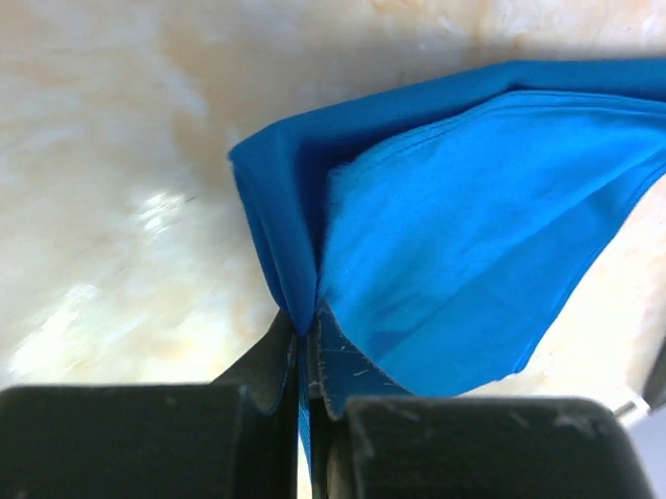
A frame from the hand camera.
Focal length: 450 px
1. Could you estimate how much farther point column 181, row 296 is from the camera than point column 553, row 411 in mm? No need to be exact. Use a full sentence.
The camera's distance to point column 181, row 296 is greater than its distance to point column 553, row 411 by 135 millimetres.
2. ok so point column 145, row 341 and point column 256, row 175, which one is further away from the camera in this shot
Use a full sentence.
Of the two, point column 145, row 341 and point column 256, row 175, the farther is point column 145, row 341.
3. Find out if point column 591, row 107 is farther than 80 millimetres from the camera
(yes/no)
Yes.
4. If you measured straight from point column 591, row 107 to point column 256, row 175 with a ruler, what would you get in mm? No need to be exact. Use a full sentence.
Going straight from point column 591, row 107 to point column 256, row 175 covers 144 millimetres.
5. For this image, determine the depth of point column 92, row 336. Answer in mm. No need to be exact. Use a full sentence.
Point column 92, row 336 lies at roughly 162 millimetres from the camera.
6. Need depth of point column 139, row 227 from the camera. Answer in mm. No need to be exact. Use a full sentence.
The distance from the camera to point column 139, row 227 is 142 millimetres.
